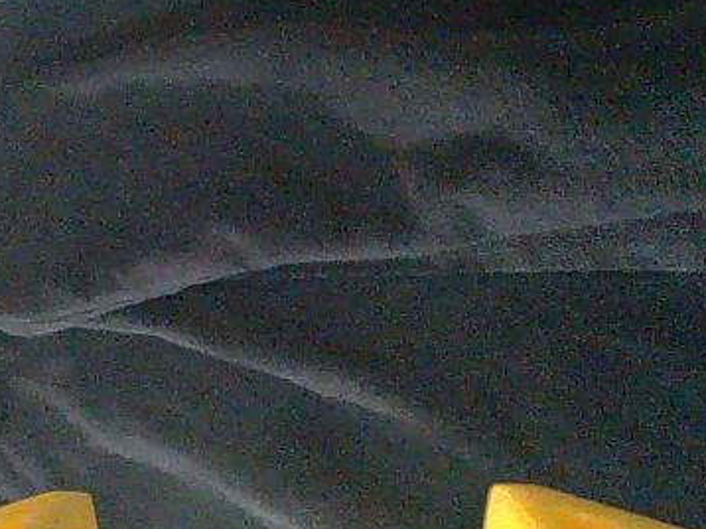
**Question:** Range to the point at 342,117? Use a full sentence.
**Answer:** Measured from the camera, the point at 342,117 is 16.3 cm away.

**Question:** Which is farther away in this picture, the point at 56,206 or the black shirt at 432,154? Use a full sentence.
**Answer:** Between the black shirt at 432,154 and the point at 56,206, the one that lies farther from the camera is the point at 56,206.

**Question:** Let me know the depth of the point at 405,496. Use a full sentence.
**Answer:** The point at 405,496 lies at roughly 18.3 cm from the camera.

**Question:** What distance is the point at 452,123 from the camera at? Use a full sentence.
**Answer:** The camera is separated from the point at 452,123 by 15.1 cm.

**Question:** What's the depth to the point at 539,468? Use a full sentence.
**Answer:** From the lens, the point at 539,468 is about 16.4 cm away.

